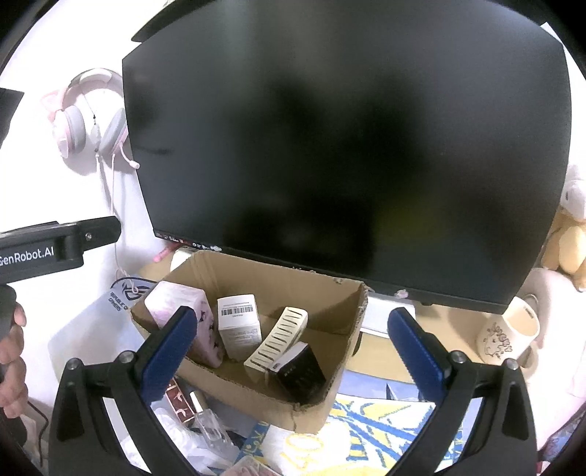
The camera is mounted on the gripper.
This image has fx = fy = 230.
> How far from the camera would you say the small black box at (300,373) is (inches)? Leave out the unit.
7.9
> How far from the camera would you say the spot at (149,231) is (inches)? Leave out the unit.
19.5
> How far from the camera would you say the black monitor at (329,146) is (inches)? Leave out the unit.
7.6
